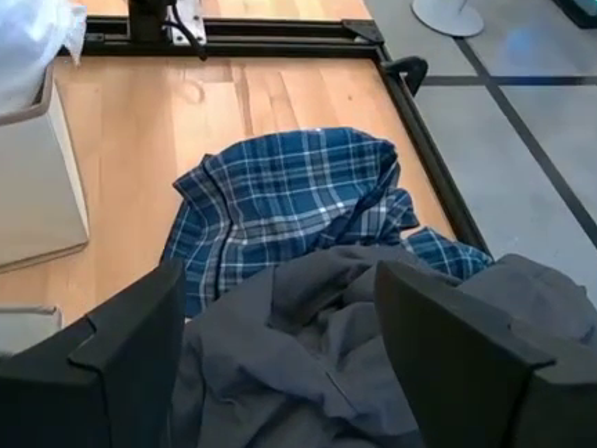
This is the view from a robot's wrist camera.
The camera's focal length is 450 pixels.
Q: Fingertip proximity: the plaid shirt seen at (295, 195) or the dark grey fabric mass seen at (289, 394)?
A: The dark grey fabric mass
